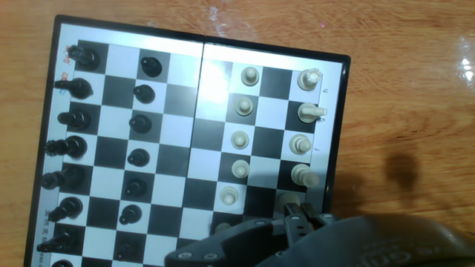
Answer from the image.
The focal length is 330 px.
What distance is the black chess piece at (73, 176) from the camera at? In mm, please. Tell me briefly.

The black chess piece at (73, 176) is at a depth of 246mm.

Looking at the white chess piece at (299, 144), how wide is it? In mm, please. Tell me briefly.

The physical width of the white chess piece at (299, 144) comes out to 16mm.

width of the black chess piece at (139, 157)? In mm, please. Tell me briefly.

The real-world width of the black chess piece at (139, 157) is close to 13mm.

